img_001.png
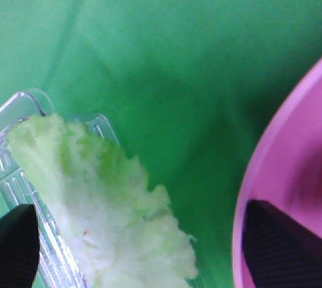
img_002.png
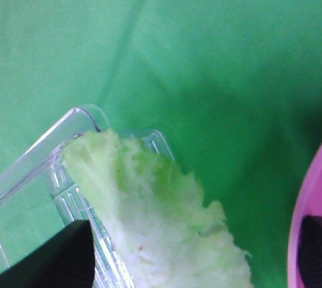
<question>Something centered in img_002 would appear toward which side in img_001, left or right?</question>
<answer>Left</answer>
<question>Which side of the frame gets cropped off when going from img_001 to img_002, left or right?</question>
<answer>Right</answer>
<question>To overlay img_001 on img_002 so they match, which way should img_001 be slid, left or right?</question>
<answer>Right</answer>
